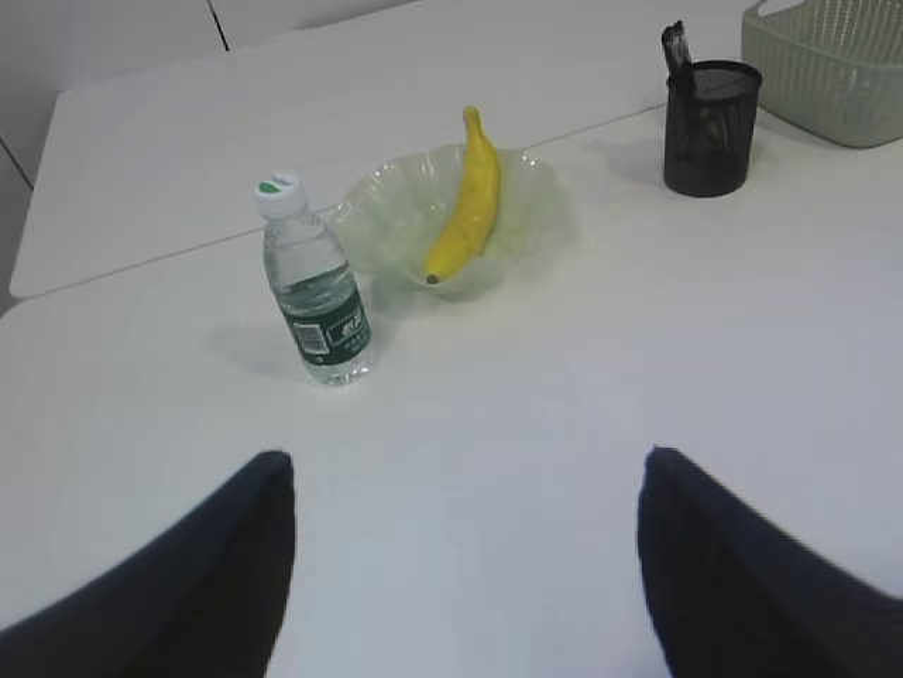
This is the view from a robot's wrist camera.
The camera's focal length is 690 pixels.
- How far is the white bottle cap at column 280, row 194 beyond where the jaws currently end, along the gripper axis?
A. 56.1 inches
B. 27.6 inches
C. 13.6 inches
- C
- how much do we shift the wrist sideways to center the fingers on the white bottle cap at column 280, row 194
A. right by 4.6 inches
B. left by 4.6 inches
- B
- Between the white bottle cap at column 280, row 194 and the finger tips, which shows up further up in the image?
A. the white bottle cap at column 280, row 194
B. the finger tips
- A
